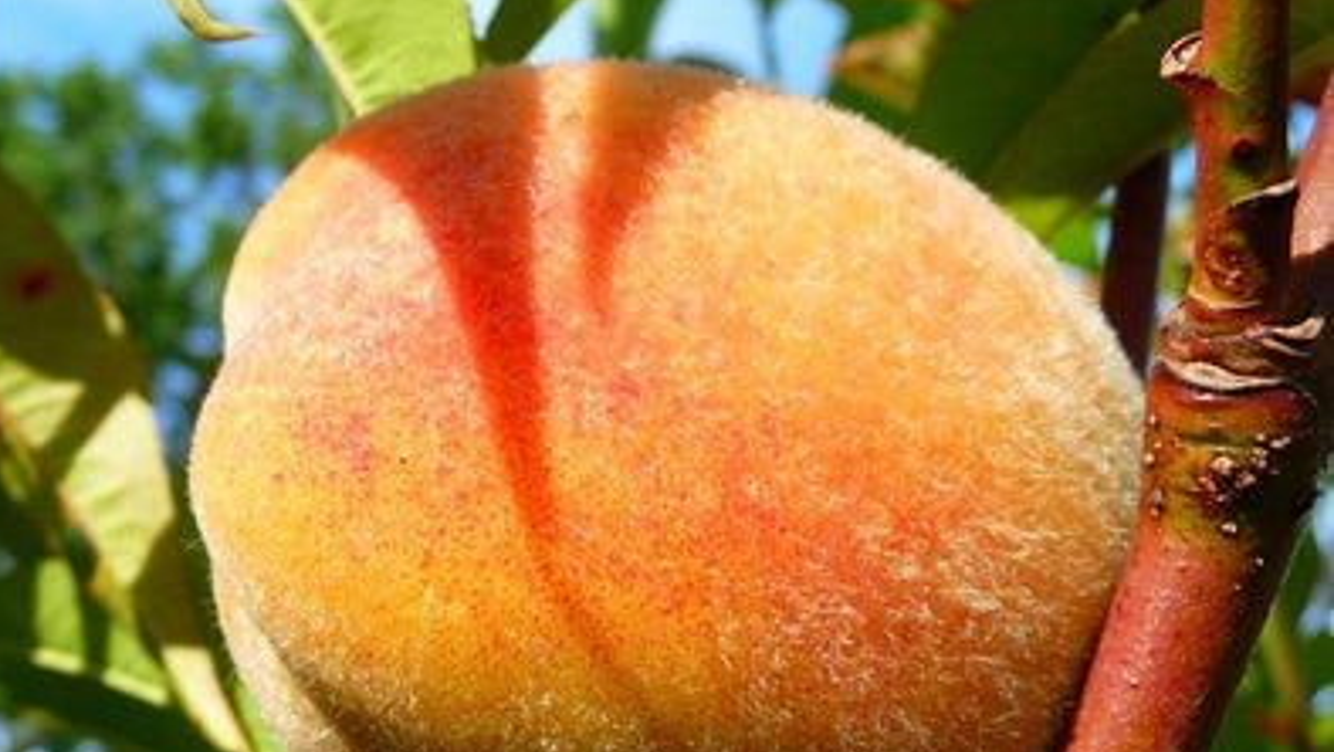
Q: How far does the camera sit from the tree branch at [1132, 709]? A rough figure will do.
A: Around 22 cm.
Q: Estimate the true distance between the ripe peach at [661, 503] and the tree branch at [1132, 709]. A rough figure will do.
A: Around 3 cm.
